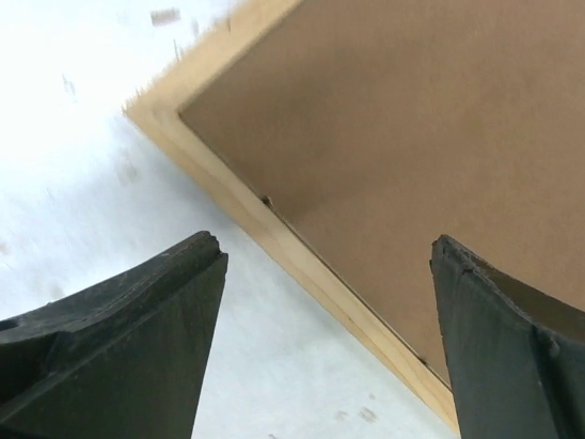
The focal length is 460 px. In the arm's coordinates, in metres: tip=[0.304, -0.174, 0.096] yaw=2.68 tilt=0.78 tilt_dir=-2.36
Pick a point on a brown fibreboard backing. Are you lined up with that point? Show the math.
Brown fibreboard backing: pixel (491, 97)
Going straight down, the gripper lands at: (279, 196)
Offset right in the picture ≈ 0.116 m
Offset up in the picture ≈ 0.051 m
Picture right, in the arm's axes = (cos(yaw), sin(yaw)) = (cos(2.68), sin(2.68)) = (-0.895, 0.445)
Picture up, in the arm's axes = (-sin(yaw), cos(yaw)) = (-0.445, -0.895)
Move = offset right × picture right + offset up × picture up = 0.116 × (-0.895, 0.445) + 0.051 × (-0.445, -0.895) = (-0.127, 0.006) m
New position = tip + move = (0.304, -0.174) + (-0.127, 0.006) = (0.177, -0.168) m
Length of the move = √((-0.127)² + 0.006²) = 0.127 m
Lined up (within 0.02 m)? 0.127 ≥ 0.02, so no
